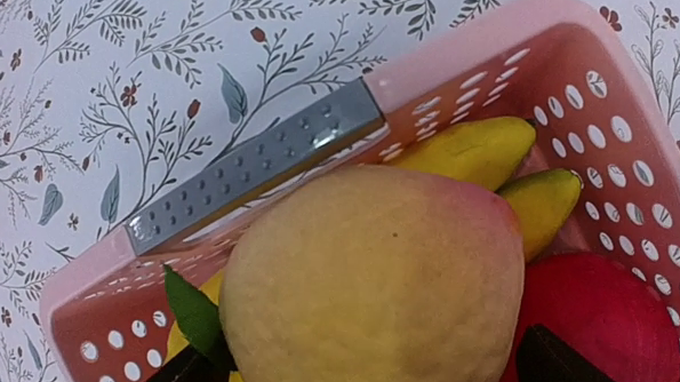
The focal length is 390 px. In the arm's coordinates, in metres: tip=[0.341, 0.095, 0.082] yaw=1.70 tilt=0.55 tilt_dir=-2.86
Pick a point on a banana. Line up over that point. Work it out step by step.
Banana: pixel (481, 153)
Going straight down, the gripper lands at: (372, 351)
Gap right in the image ≈ 0.036 m
Gap up in the image ≈ 0.054 m
Image right, in the arm's axes = (cos(yaw), sin(yaw)) = (cos(1.70), sin(1.70)) = (-0.129, 0.992)
Image up, in the arm's axes = (-sin(yaw), cos(yaw)) = (-0.992, -0.129)
Move = gap right × image right + gap up × image up = 0.036 × (-0.129, 0.992) + 0.054 × (-0.992, -0.129) = (-0.058, 0.029) m
Target = tip + move = (0.341, 0.095) + (-0.058, 0.029) = (0.283, 0.124) m
Length of the move = √((-0.058)² + 0.029²) = 0.065 m
Already lined up (within 0.02 m)? 0.065 ≥ 0.02, so no
